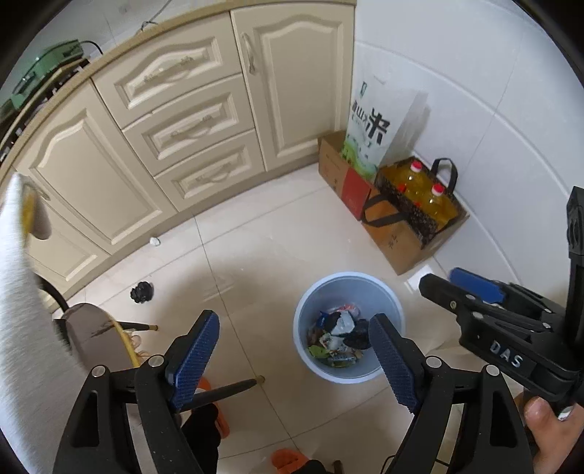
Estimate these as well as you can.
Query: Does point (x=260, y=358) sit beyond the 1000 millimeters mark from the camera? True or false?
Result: False
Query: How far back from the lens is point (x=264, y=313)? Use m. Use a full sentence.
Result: Point (x=264, y=313) is at a depth of 0.82 meters.
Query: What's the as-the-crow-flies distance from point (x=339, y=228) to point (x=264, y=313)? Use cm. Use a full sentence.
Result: From point (x=339, y=228) to point (x=264, y=313) it is 45 centimeters.
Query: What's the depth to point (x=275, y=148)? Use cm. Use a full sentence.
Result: The depth of point (x=275, y=148) is 81 centimeters.
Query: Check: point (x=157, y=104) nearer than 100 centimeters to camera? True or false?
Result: True
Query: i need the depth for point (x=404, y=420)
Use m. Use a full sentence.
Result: The camera sees point (x=404, y=420) at a depth of 0.60 meters.
